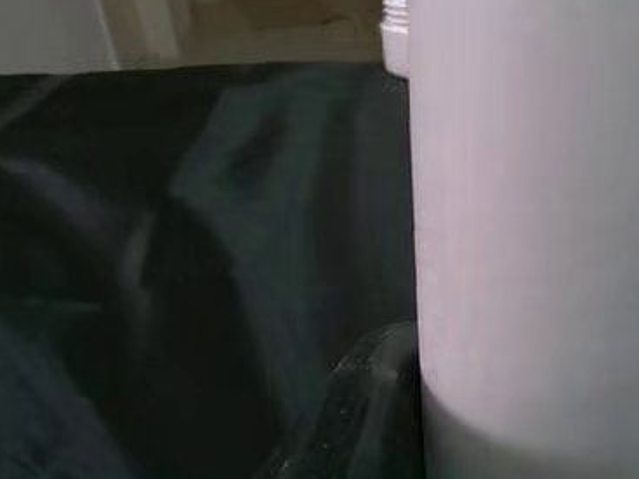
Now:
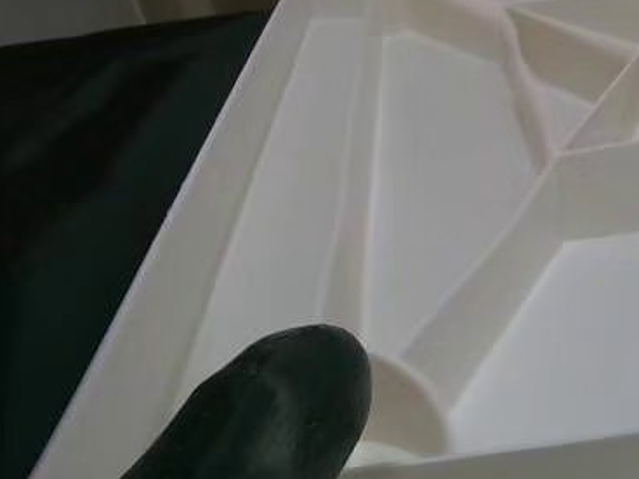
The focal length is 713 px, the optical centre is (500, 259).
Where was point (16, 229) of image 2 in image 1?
[137, 289]
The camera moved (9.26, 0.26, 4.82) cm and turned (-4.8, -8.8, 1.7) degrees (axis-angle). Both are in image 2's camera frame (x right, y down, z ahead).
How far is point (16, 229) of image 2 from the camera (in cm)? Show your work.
Same point in image 1: (137, 289)
Lens distortion: small
Corrected for the turn = (137, 289) rotated by (4.8, 8.8, -1.7) degrees = (266, 238)
Disparity in x = 266 - 16 = 250 px
Pixels from centre = 266 - 500 = -234 px
Depth = (focal length * move right - pixels from centre * move ahead) / disparity = (713 * 9.26 - (-234) * 4.82) / 250 = (6602.38 - (-1127.88)) / 250 = 7730.26 / 250 = 30.9 cm
